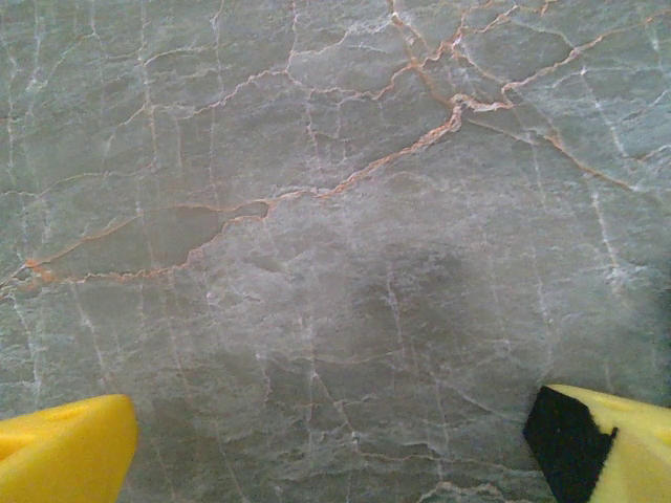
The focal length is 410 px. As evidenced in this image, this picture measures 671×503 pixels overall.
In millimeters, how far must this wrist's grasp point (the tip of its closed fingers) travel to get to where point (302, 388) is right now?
11

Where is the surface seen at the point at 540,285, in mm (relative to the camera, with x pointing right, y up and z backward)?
(48, -8, -95)

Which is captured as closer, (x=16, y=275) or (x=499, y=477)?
(x=499, y=477)

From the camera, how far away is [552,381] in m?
0.092

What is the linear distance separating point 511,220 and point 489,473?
0.058m

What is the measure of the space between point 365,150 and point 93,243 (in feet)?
0.261

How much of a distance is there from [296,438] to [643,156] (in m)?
0.105

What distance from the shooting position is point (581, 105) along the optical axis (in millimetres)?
97

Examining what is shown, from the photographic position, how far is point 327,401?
100mm

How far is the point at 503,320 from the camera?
0.095 m

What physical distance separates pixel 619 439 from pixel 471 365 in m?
0.032

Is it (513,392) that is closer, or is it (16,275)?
(513,392)

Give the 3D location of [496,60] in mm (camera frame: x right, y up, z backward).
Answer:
(41, 48, -101)

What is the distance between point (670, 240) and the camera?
3.59 inches

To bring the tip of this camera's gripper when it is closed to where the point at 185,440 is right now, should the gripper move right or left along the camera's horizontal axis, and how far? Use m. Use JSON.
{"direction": "left", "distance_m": 0.038}

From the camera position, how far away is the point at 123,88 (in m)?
0.118

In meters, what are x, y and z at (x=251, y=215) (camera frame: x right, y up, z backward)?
(-0.021, 0.010, -0.108)

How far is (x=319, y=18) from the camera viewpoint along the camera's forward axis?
0.110 m

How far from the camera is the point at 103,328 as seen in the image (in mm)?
112

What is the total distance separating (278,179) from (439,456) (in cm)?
7.8

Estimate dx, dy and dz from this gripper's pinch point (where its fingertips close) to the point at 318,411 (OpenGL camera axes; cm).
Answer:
(-0.4, -0.4, -0.7)

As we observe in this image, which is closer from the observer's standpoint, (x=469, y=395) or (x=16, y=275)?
(x=469, y=395)

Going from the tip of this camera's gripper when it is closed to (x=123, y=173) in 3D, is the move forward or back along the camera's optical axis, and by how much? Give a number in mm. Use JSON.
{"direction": "forward", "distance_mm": 22}

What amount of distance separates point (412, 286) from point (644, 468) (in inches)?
2.07

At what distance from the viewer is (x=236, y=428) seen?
0.103m
